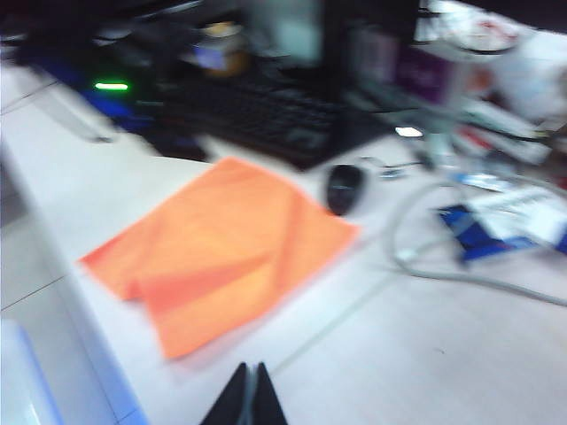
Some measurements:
Query: Compute the depth of the surface at [311, 14] in camera coordinates. (in millimetres) Leave out the unit.
Result: 799
Query: Find the distance between the surface at [390, 158] and the camera. (in millimetres) Leave out the unit.
Result: 692
Query: Next, the distance between the surface at [27, 153] and the surface at [545, 57]. (in millimetres) Leave out the unit.
Result: 918
Query: How much is the distance from the surface at [390, 158] to the surface at [492, 160]? (in millimetres) Leave out the unit.
Result: 160
Query: Guess how far the surface at [545, 57] is from the lens. (in millimetres) Leave out the unit.
Result: 647
